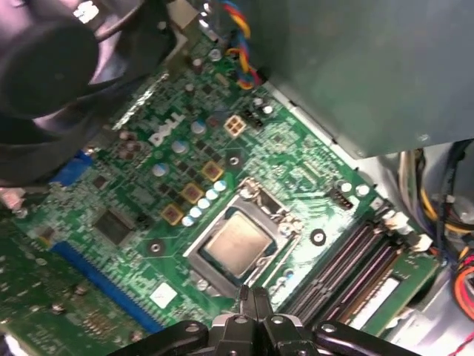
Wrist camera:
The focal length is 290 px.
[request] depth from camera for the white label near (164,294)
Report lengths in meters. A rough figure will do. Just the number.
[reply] 0.19
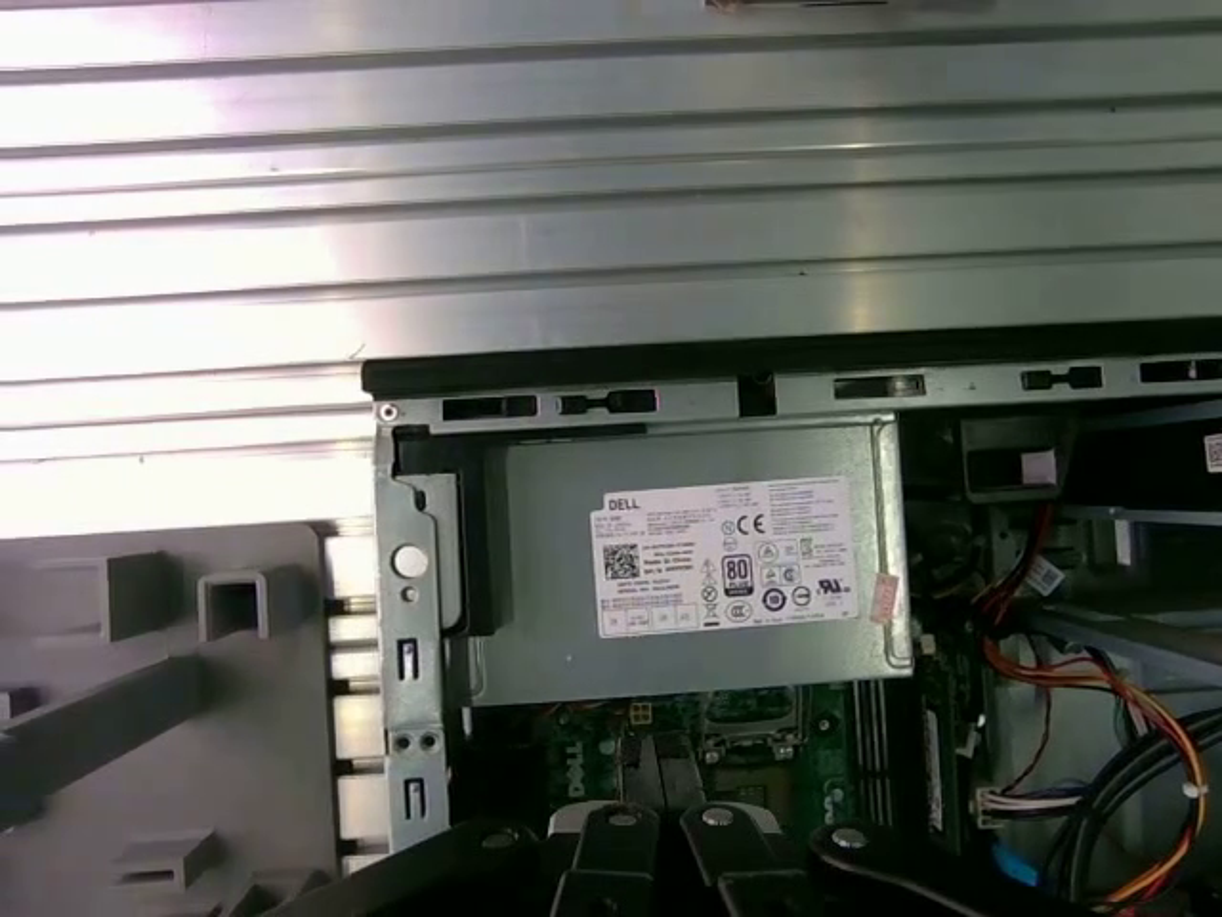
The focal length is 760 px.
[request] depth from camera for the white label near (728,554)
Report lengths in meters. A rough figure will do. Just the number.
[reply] 0.22
